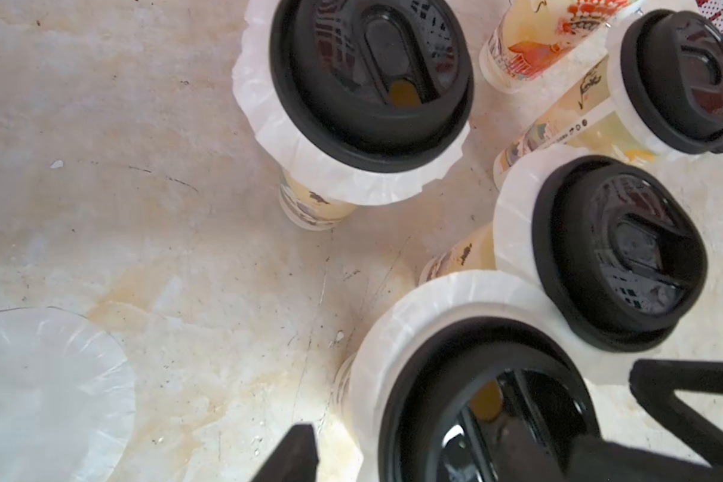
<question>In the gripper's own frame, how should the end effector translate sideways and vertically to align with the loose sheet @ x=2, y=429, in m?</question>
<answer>0.23 metres to the left, then 0.12 metres down</answer>
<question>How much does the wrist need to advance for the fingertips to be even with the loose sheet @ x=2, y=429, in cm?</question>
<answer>around 9 centimetres</answer>
